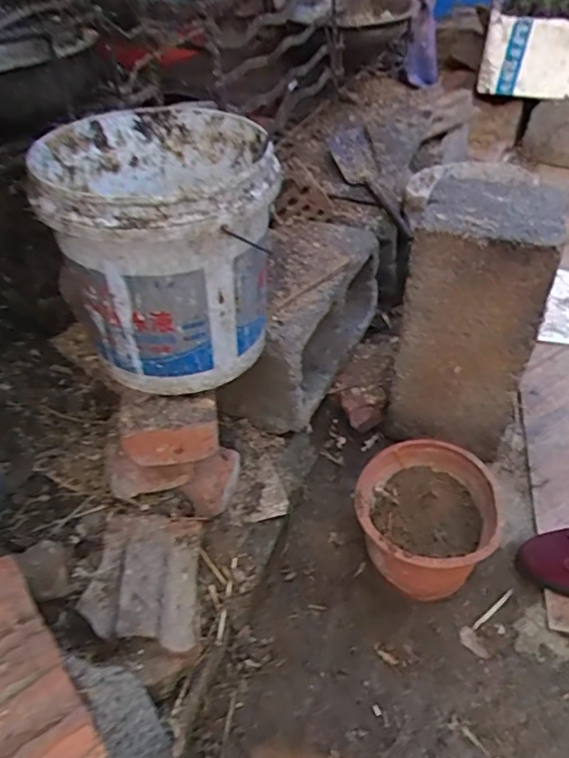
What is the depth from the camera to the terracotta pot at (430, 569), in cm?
77.5
